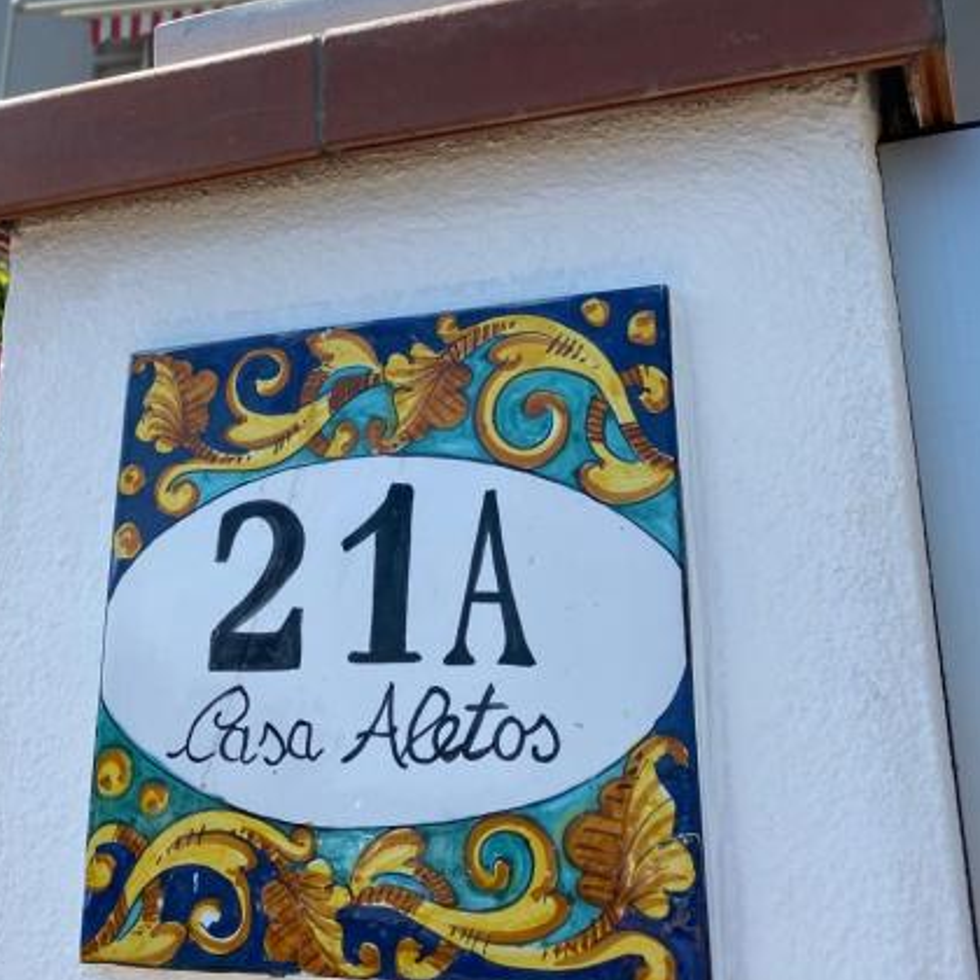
Question: Can you tell if the terracotta trim at (470, 68) is more than 100 cm away from the camera?
Answer: no

Question: Please compute the straight-line distance between the terracotta trim at (470, 68) and pixel (736, 383).
Answer: ~15.7 cm

Question: how far between pixel (439, 239) and the ceramic tile sign at (407, 661)
Answer: ~16.2 cm

Question: Depth reading at the ceramic tile sign at (407, 661)?
Answer: ~70.5 cm

Question: Estimate how far from the lens pixel (915, 320) is.
Answer: ~71.2 cm

